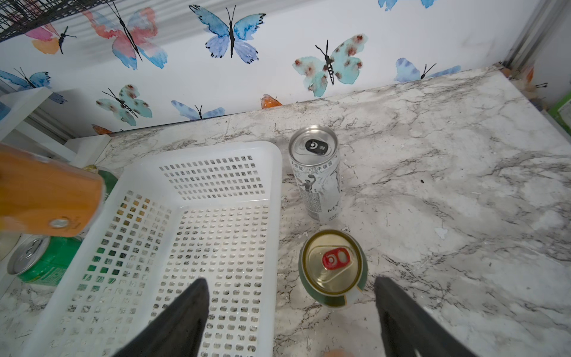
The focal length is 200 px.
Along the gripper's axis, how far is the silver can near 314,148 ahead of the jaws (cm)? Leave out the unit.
14.0
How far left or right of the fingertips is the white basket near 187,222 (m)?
0.184 to the left
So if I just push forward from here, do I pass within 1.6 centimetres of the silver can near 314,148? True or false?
False
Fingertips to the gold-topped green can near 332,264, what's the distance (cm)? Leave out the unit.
9.4
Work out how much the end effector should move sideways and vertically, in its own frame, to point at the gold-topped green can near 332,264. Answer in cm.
3.9 to the right, 5.6 down
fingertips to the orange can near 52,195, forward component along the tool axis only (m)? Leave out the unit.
0.081
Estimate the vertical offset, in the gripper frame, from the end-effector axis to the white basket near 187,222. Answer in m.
0.143 down
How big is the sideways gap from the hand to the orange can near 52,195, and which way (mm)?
200 to the left
